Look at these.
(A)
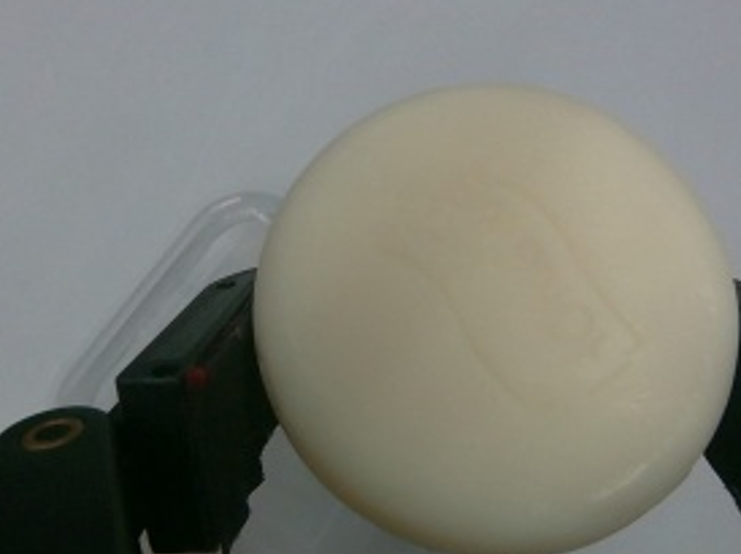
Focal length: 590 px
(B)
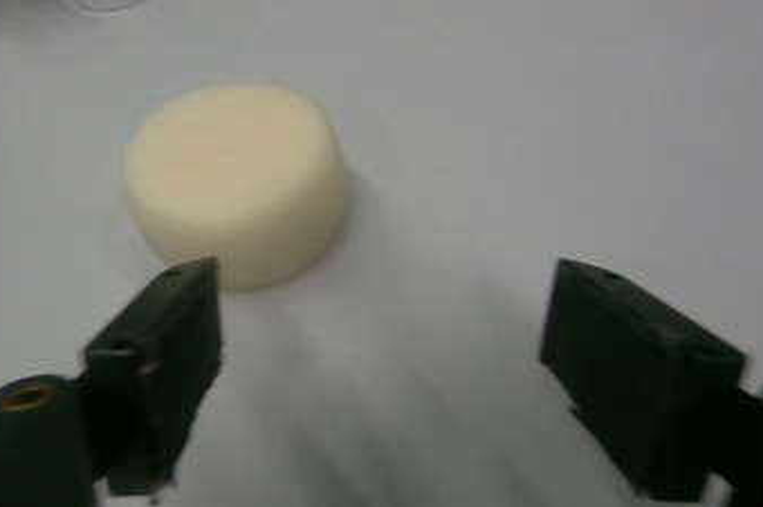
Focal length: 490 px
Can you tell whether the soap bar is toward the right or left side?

left

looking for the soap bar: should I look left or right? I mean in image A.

right

